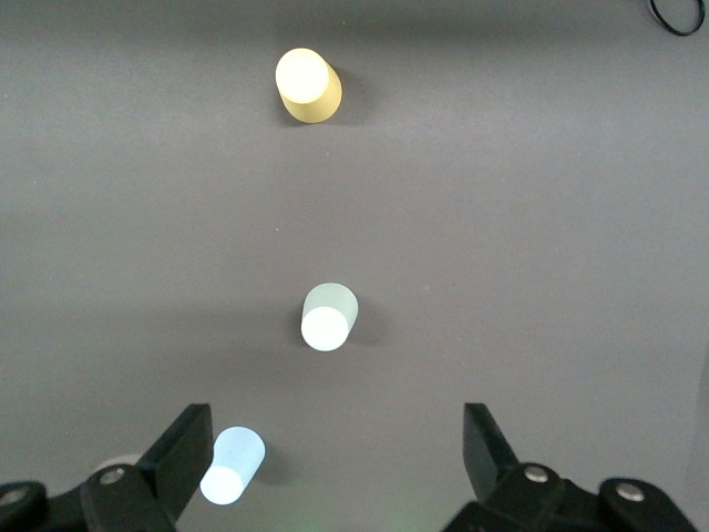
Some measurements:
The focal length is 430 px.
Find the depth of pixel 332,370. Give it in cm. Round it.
61 centimeters from the camera.
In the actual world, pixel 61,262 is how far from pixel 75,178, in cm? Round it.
Just about 12 centimeters.
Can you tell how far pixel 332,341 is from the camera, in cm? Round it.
51 centimeters.
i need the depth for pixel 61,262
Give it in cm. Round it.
Looks like 59 centimeters.
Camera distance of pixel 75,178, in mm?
Somewhere near 567 millimeters.
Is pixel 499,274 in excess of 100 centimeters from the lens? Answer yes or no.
no
